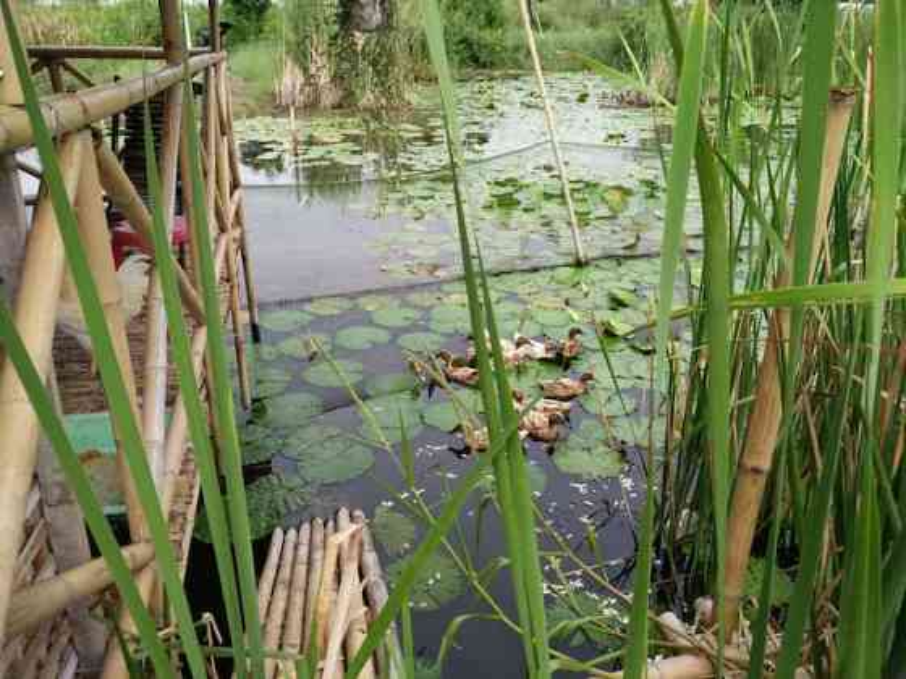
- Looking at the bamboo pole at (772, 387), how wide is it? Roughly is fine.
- 9 cm
